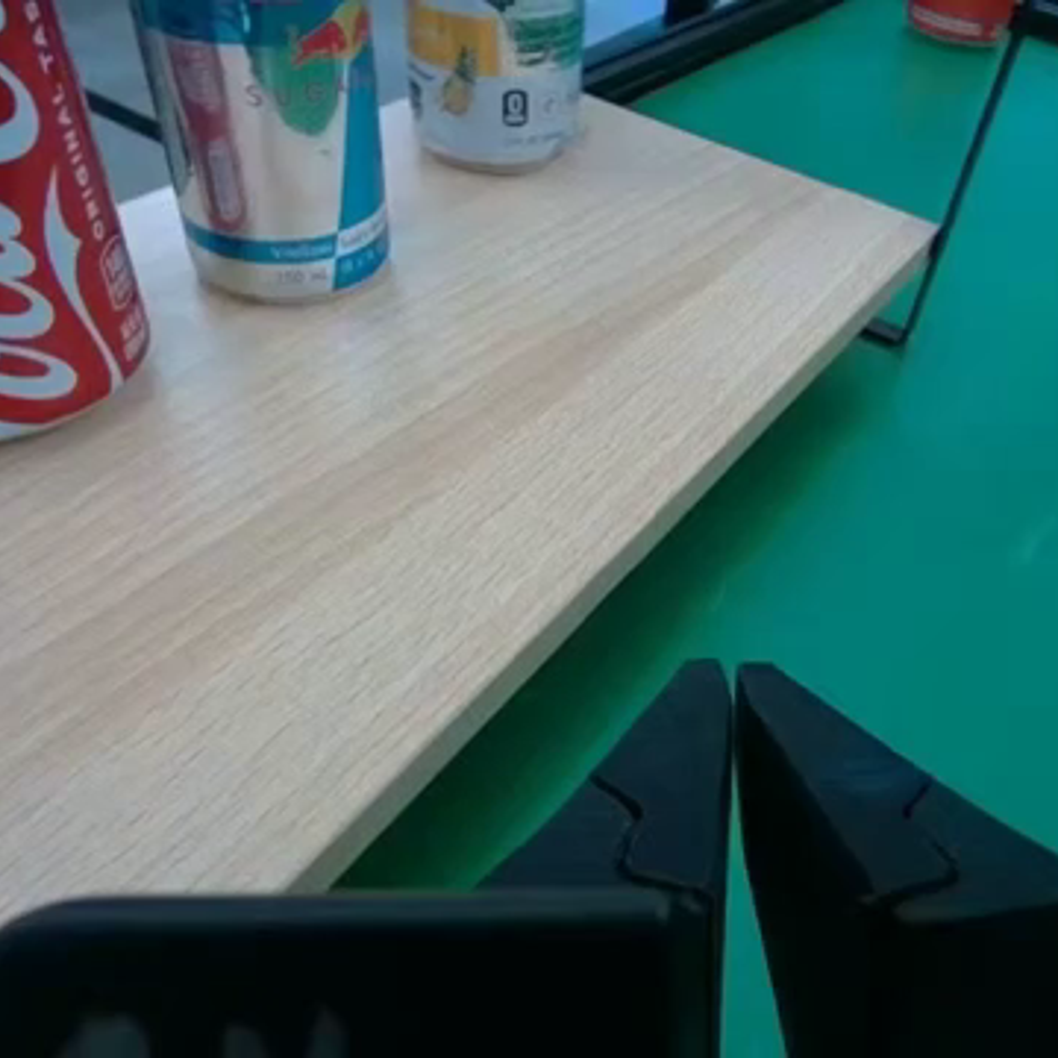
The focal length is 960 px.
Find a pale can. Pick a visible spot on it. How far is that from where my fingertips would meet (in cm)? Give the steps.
Where the fingertips would meet: pixel (728, 705), depth ≈ 11.0 cm
Pale can: pixel (498, 48), depth ≈ 28.2 cm
Forward = object depth - fingertip depth = 28.2 - 11.0 = 17.2 cm
Right of the fingertips ≈ -5.2 cm
Down from the fingertips ≈ -16.5 cm
Total distance = sqrt(forward^2 + right^2 + down^2) = sqrt(17.2^2 + (-5.2)^2 + (-16.5)^2) = 24.4 cm
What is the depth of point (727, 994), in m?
0.188
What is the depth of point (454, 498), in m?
0.209
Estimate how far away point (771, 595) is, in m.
0.269
